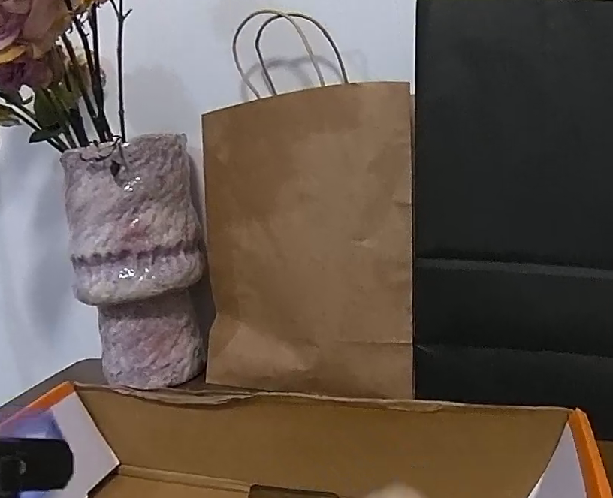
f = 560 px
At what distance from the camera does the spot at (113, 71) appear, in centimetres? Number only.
58.3
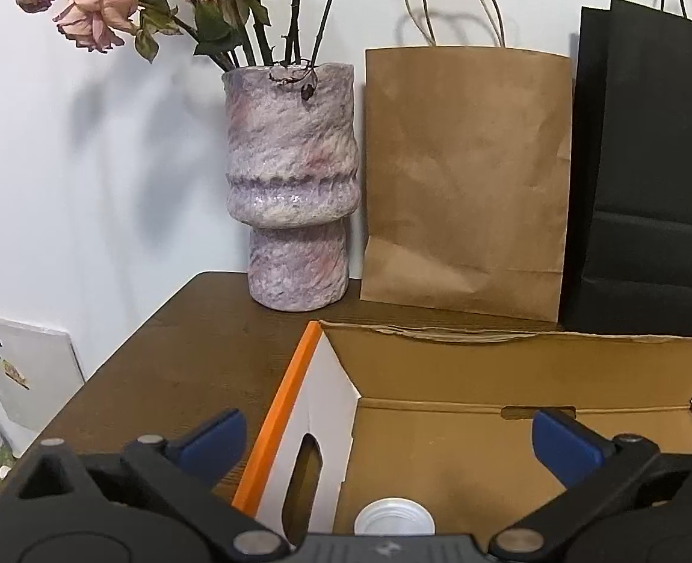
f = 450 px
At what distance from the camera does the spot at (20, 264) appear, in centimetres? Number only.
67.8
